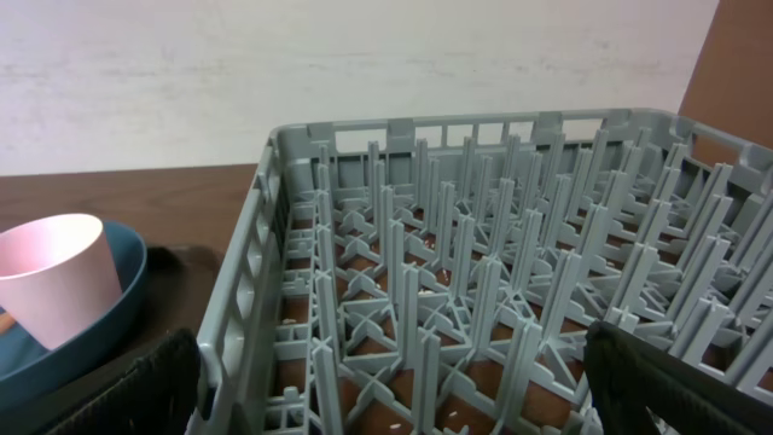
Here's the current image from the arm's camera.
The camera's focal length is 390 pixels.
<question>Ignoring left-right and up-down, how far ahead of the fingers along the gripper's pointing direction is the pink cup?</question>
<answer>The fingertips would come level with the pink cup after a forward move of 5.4 inches.</answer>
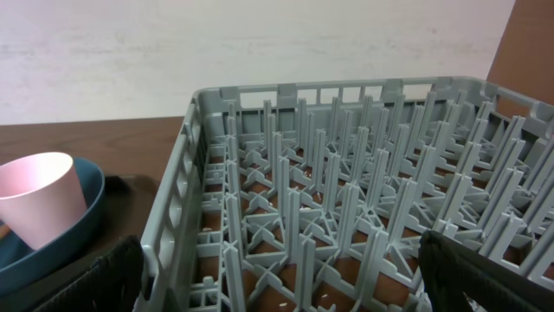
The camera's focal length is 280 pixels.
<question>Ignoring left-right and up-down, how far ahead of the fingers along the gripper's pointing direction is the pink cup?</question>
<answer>The fingertips would come level with the pink cup after a forward move of 5.4 inches.</answer>
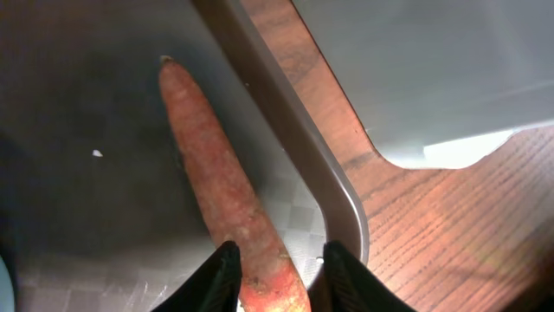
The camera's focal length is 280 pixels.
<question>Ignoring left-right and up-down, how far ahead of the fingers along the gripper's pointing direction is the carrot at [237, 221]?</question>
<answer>The fingertips would come level with the carrot after a forward move of 0.6 inches.</answer>
